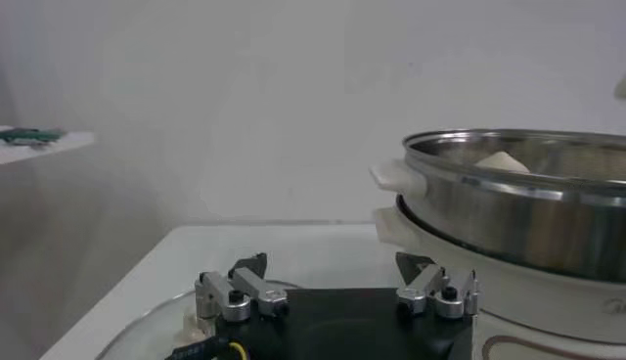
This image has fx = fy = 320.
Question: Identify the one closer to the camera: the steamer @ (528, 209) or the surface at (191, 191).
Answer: The steamer @ (528, 209).

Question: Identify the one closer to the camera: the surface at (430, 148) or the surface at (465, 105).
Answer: The surface at (430, 148).

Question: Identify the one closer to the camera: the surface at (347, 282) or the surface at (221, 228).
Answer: The surface at (347, 282).

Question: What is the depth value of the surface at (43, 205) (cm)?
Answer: Roughly 70.0 centimetres.

